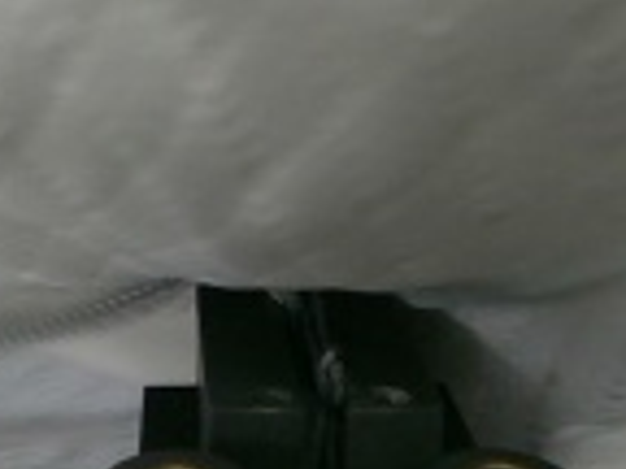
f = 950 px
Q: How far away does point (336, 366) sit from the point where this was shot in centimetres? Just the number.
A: 8.5
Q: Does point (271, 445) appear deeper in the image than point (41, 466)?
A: No.
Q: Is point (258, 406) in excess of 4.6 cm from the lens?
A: Yes.
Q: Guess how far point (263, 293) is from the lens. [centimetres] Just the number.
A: 10.3
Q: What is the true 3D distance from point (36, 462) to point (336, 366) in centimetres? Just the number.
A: 7.1
